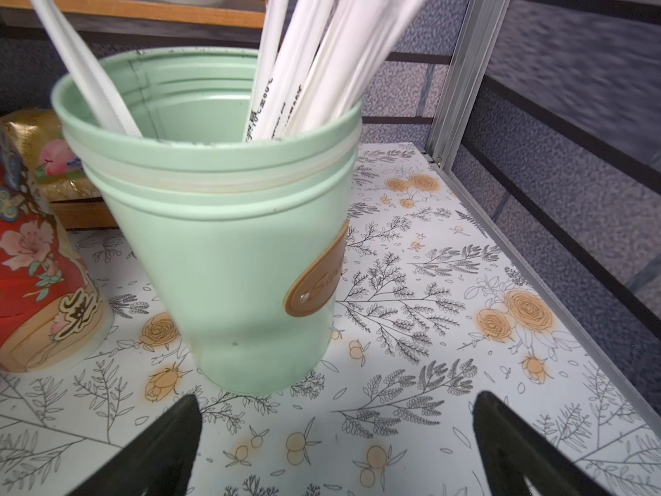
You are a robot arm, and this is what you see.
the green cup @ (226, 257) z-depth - 4 in
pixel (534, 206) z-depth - 13 in
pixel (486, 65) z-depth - 16 in
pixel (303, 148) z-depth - 3 in
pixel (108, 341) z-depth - 8 in
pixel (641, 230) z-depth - 9 in
